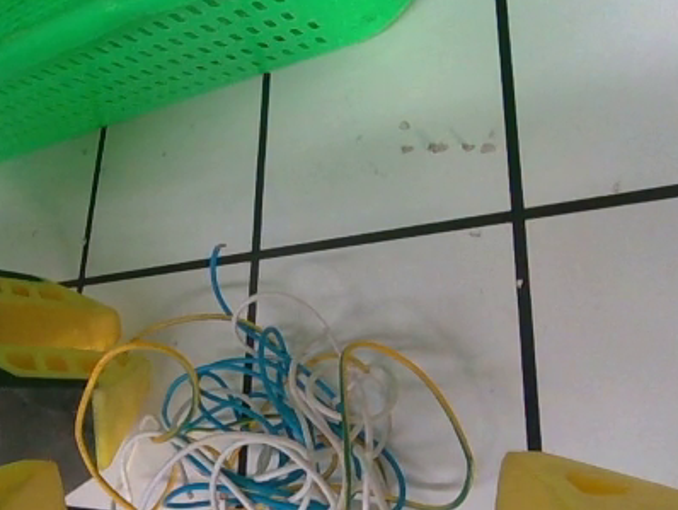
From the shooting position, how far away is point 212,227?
27.8cm

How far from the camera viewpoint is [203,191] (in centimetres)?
28.6

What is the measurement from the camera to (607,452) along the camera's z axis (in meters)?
0.188

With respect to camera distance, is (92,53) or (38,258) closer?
(92,53)

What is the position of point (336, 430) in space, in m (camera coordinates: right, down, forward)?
(-0.001, 0.056, 0.218)

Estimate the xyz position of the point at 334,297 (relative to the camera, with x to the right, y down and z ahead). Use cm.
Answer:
(-0.2, 1.5, 24.0)

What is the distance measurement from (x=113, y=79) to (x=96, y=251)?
0.284ft

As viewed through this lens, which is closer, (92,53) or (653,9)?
(653,9)

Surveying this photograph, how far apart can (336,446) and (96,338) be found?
11.3 centimetres

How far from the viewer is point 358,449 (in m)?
0.203

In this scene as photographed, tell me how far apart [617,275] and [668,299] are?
1.4cm

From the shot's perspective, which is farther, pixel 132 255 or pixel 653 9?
pixel 132 255

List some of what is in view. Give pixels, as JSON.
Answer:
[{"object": "cables", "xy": [263, 459]}]

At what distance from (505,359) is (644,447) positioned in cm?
4.2

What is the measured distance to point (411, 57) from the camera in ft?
0.838

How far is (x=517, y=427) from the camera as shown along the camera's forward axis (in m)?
0.200

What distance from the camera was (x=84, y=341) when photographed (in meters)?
0.256

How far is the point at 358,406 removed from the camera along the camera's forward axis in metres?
0.222
